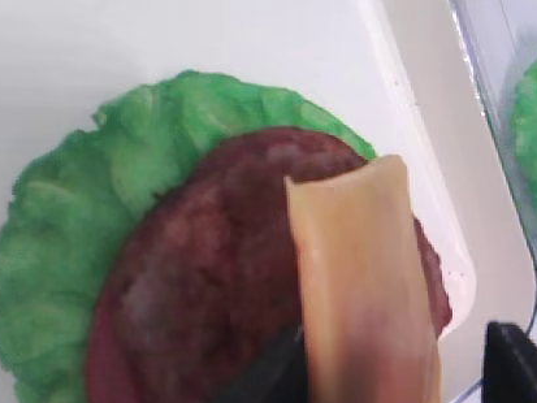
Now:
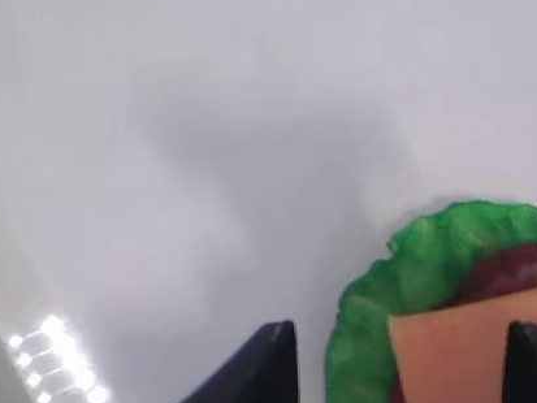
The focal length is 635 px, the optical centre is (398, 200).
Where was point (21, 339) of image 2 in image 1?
out of view
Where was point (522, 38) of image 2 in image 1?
out of view
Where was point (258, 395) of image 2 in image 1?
on the gripper
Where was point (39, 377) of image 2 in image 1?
out of view
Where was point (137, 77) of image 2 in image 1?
out of view
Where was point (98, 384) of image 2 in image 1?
out of view
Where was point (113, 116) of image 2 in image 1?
out of view
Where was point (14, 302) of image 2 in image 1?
out of view
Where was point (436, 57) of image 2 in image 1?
out of view
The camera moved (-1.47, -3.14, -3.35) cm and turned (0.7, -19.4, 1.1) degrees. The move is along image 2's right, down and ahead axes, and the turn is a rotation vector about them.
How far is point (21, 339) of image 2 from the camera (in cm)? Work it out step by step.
In image 1: out of view, so can't triangulate
Depth ≈ 19.1 cm
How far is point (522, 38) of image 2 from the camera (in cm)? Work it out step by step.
In image 1: out of view, so can't triangulate
Depth ≈ 24.0 cm
